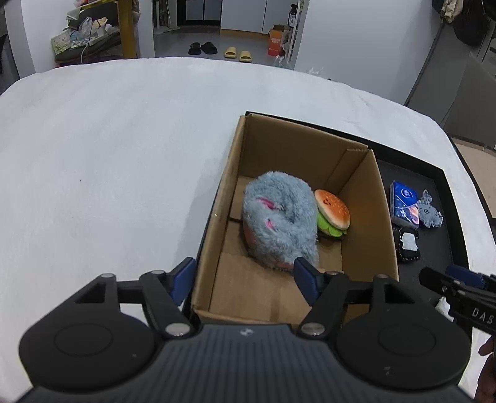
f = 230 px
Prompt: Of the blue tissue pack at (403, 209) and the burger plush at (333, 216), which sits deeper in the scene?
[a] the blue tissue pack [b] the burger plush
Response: a

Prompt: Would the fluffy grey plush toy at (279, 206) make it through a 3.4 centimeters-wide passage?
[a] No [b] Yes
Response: a

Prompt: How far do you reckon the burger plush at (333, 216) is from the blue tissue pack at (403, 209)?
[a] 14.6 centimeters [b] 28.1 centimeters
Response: a

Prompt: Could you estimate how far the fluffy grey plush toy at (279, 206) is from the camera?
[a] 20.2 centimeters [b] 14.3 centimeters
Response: a

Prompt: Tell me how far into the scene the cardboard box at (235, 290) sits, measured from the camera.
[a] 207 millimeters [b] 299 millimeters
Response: a

